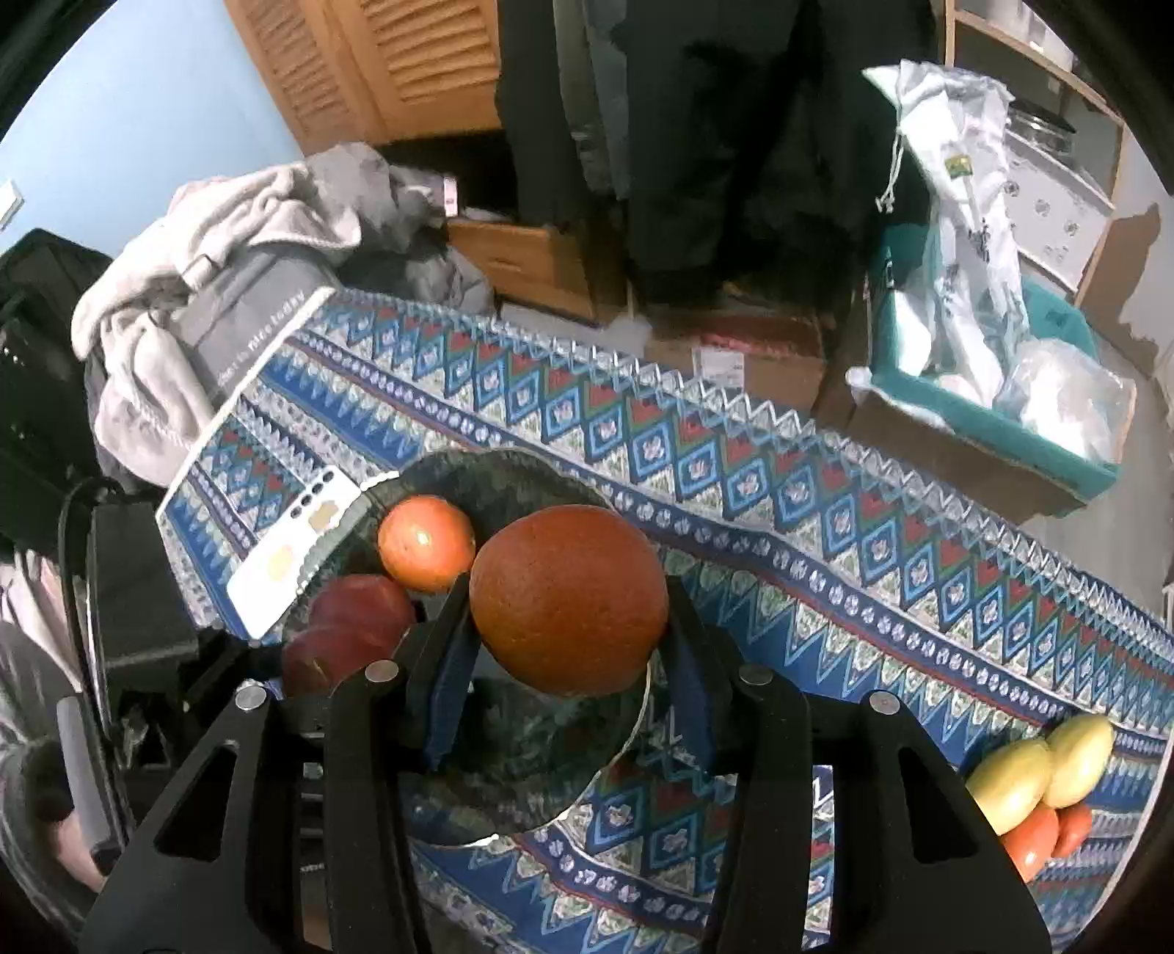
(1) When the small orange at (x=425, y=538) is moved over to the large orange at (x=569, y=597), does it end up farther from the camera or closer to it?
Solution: closer
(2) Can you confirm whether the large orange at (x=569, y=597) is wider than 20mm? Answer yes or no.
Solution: yes
